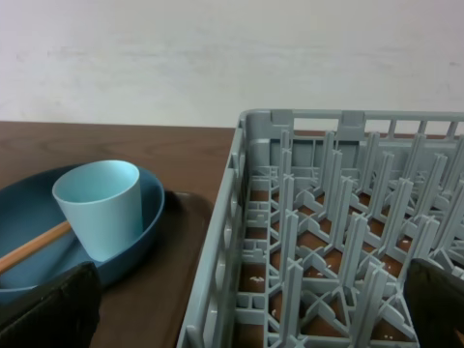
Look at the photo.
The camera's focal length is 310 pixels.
How far across, left or right, is the bowl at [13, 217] from the jaws, in inches? Round it. Count left as positive.
=> +10
Check whether the light blue cup lies right of the TCP.
=> no
what depth is the bowl at
Give it in inches. Round it.
=> 13
